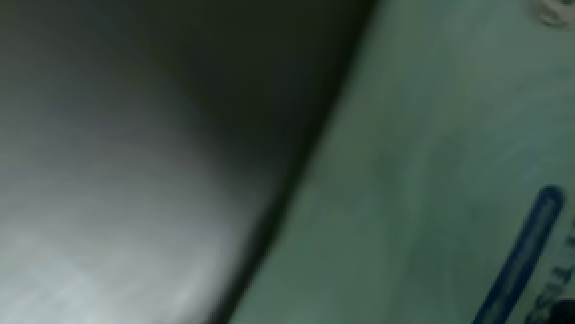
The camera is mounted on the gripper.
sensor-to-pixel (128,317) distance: 4.6in.
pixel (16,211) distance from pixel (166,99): 1.3in.
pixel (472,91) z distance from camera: 4.2in.
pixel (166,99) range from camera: 4.2in.
